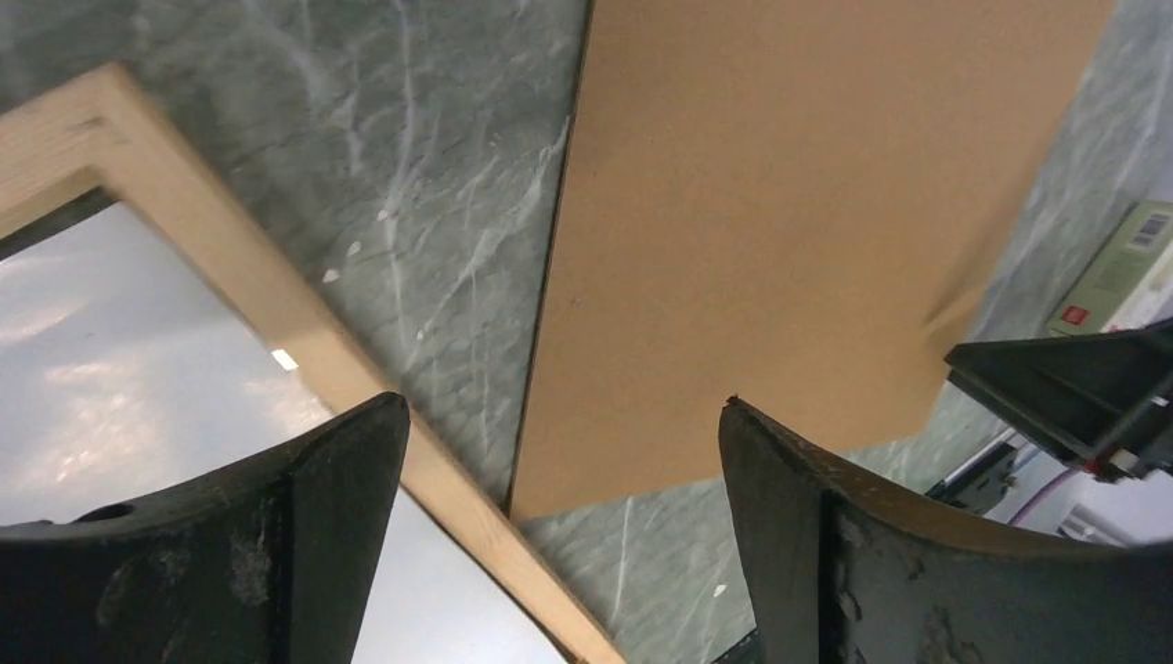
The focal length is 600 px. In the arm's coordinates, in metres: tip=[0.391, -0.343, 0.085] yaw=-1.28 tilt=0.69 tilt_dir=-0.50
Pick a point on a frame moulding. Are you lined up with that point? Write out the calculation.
Frame moulding: pixel (208, 235)
Where the gripper would land, going straight down: (464, 311)
Error right in the picture ≈ -0.069 m
Error up in the picture ≈ 0.037 m
Picture right, in the arm's axes = (cos(yaw), sin(yaw)) = (cos(-1.28), sin(-1.28)) = (0.287, -0.958)
Picture up, in the arm's axes = (-sin(yaw), cos(yaw)) = (0.958, 0.287)
Move = error right × picture right + error up × picture up = -0.069 × (0.287, -0.958) + 0.037 × (0.958, 0.287) = (0.016, 0.077) m
Target = tip + move = (0.391, -0.343) + (0.016, 0.077) = (0.407, -0.266) m
Length of the move = √(0.016² + 0.077²) = 0.079 m
Lined up (within 0.02 m)? 0.079 ≥ 0.02, so no
